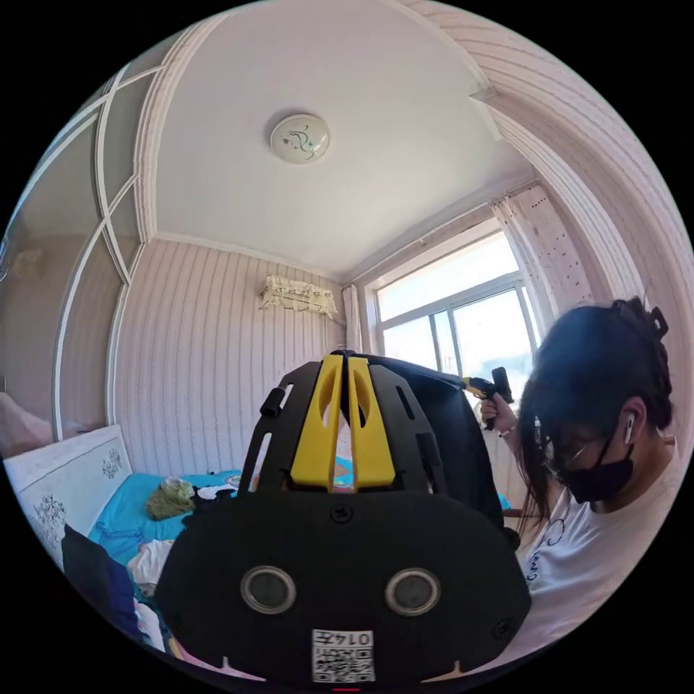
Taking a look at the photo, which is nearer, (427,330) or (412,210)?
(412,210)

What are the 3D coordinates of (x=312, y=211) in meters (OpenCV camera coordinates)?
(-0.441, -1.705, 2.055)

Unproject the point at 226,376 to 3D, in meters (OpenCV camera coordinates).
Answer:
(-1.400, 0.239, 2.075)

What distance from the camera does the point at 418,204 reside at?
2.091 metres

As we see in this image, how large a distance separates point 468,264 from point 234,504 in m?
3.152

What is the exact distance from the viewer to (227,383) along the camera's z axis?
2067mm

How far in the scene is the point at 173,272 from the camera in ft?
5.855

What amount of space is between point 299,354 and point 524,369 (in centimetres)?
279.2

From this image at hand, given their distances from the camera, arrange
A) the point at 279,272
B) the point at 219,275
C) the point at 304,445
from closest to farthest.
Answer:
the point at 304,445 → the point at 219,275 → the point at 279,272

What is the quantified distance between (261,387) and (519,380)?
9.781 ft

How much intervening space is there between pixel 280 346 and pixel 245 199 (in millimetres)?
1846

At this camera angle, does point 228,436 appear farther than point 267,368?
No

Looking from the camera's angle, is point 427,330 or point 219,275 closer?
point 219,275

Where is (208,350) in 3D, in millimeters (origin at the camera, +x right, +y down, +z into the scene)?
(-1590, -48, 1983)

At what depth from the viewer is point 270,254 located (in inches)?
104.08

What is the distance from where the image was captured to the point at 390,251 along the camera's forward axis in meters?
2.888

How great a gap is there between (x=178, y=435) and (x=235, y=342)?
1.253 metres

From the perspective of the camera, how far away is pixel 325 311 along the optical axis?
302.0 centimetres

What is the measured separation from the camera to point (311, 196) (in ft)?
6.009

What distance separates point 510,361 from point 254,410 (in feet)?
9.913

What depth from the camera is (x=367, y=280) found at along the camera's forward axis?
10.737ft

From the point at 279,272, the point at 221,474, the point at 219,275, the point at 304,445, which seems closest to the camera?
the point at 304,445

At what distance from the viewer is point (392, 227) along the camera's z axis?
2486mm
